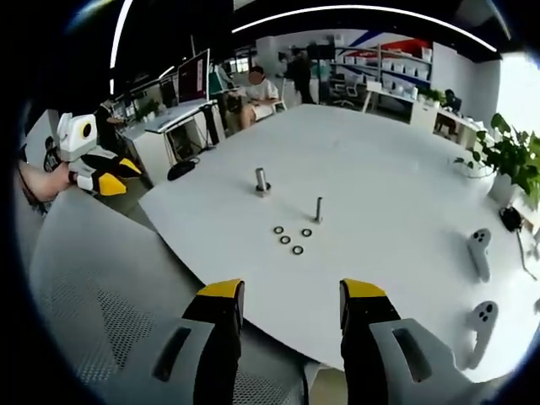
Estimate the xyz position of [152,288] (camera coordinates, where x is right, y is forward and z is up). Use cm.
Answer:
(-24.7, 23.9, -16.1)

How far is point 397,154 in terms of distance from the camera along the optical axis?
528mm

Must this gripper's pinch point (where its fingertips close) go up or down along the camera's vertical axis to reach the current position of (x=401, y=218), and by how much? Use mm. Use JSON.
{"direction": "up", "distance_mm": 24}

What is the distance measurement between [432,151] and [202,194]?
90.0 cm

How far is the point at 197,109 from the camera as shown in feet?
1.89

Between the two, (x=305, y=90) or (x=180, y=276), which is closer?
(x=180, y=276)

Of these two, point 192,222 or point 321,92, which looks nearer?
point 192,222

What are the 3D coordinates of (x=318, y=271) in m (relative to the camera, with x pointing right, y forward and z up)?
(0.055, 0.265, -0.107)

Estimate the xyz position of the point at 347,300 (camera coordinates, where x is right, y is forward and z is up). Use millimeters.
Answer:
(31, 74, -47)

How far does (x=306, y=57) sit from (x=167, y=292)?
4615 millimetres

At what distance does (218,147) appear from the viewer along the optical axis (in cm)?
65.8

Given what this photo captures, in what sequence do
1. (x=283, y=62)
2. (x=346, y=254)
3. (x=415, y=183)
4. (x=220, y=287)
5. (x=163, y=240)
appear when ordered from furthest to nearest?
(x=283, y=62) → (x=415, y=183) → (x=163, y=240) → (x=346, y=254) → (x=220, y=287)

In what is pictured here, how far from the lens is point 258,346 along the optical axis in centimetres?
18.8

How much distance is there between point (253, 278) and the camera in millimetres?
264

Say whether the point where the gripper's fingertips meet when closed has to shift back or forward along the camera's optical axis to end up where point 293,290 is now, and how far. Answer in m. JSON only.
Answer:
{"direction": "forward", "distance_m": 0.117}

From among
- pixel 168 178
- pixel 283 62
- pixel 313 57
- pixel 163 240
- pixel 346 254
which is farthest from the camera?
pixel 283 62

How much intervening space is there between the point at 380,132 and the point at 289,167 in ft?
1.69

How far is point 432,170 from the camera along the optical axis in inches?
17.89

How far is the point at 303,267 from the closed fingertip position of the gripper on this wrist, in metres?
0.15

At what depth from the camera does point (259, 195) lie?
0.41m

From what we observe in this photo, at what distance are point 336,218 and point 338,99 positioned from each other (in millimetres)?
5020

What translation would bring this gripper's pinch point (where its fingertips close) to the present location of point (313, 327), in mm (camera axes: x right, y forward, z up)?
(29, 72, -114)

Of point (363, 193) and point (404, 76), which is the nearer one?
point (363, 193)

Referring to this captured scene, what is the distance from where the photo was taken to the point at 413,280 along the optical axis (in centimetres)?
22.2

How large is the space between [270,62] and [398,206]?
15.834ft

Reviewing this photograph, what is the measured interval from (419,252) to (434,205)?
176 mm

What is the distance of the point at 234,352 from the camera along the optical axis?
6.1cm
